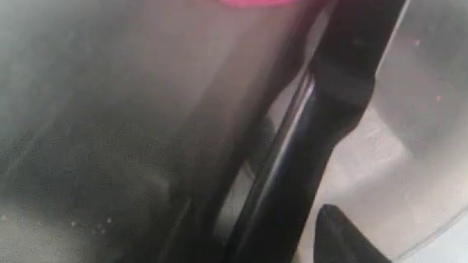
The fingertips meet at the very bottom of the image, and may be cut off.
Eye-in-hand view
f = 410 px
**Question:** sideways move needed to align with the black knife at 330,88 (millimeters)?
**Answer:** 16 right

